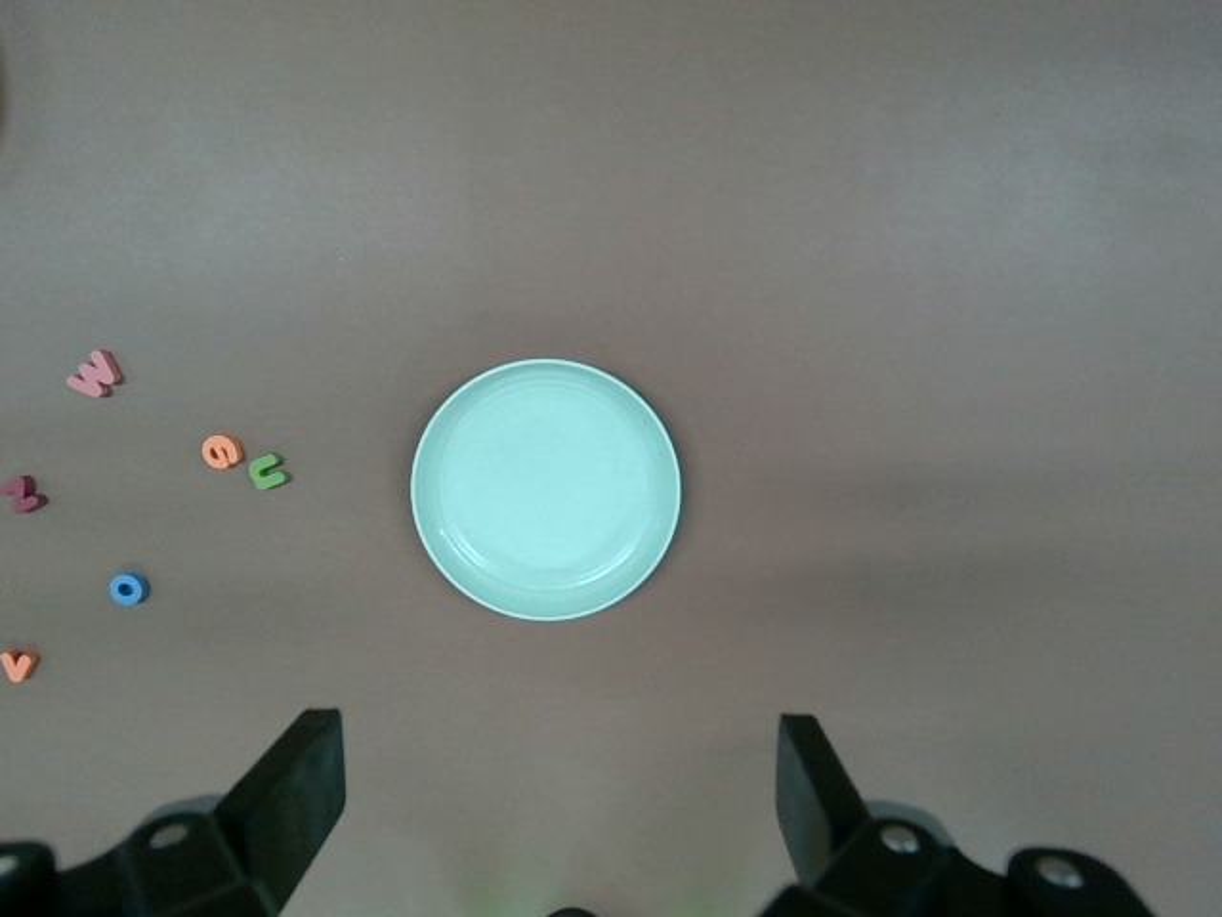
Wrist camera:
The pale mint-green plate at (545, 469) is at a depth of 0.56 m.
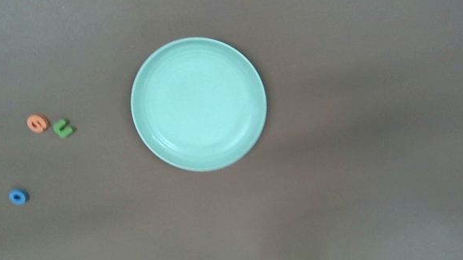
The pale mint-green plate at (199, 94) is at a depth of 0.47 m.
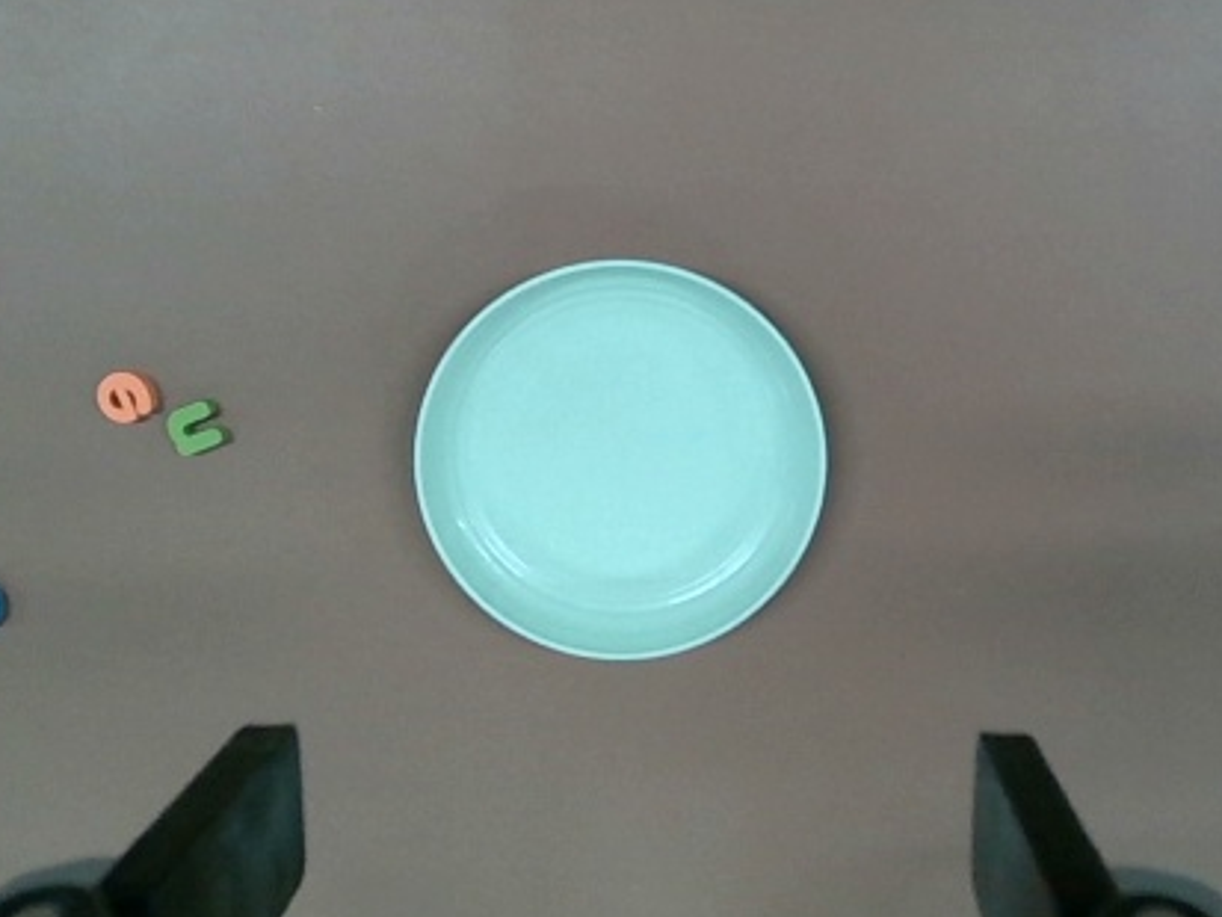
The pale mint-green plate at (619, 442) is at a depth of 0.57 m.
